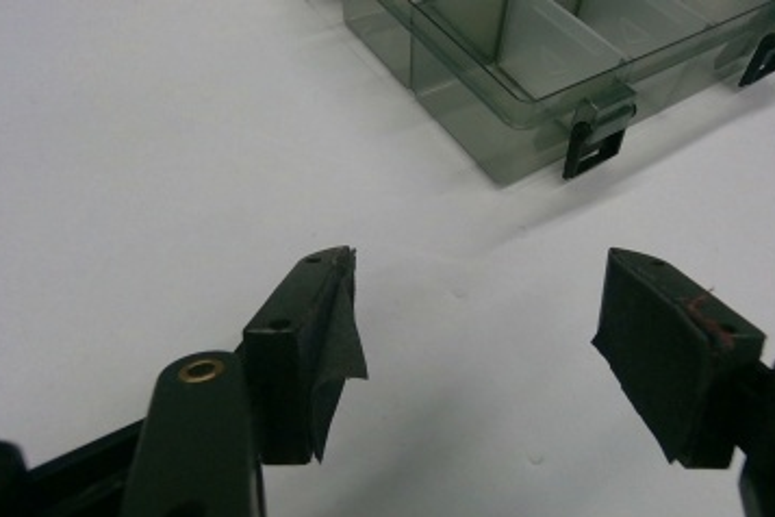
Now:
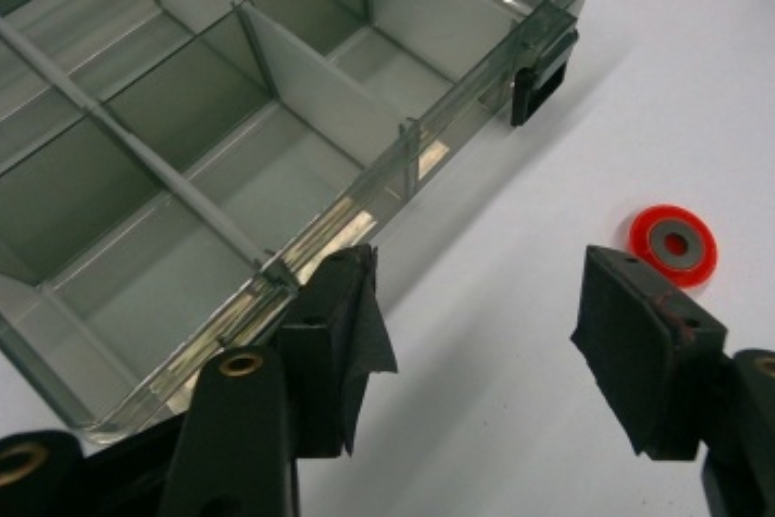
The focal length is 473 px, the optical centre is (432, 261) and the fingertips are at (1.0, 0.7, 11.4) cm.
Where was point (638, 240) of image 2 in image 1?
out of view
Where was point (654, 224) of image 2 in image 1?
out of view
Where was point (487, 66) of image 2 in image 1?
[743, 21]
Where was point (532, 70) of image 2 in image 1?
out of view
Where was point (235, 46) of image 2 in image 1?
out of view
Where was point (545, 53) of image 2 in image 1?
out of view
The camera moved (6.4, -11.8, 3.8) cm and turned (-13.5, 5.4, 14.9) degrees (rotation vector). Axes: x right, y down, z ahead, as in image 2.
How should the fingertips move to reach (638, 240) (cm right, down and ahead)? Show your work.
In image 1: out of view, so can't triangulate
Depth by eye ~ 15.2 cm
Right of the camera = (x - centre x) * depth / focal length = (638 - 432) * 15.2 / 473 = 6.6 cm
Down from the camera = (y - centre y) * depth / focal length = (240 - 261) * 15.2 / 473 = -0.7 cm
From the fingertips = (right, down, depth) - fingertips = (6.6, -0.7, 15.2) - (1.0, 0.7, 11.4) = (5.6, -1.4, 3.8) cm
Between the fingers? no
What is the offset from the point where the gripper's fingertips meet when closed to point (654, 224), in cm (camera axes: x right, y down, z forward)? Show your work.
In image 1: out of view, so can't triangulate
Depth by eye ~ 15.3 cm
Right of the camera = (x - centre x) * depth / focal length = (654 - 432) * 15.3 / 473 = 7.2 cm
Down from the camera = (y - centre y) * depth / focal length = (224 - 261) * 15.3 / 473 = -1.2 cm
From the fingertips = (right, down, depth) - fingertips = (7.2, -1.2, 15.3) - (1.0, 0.7, 11.4) = (6.2, -1.9, 3.9) cm
Between the fingers? no
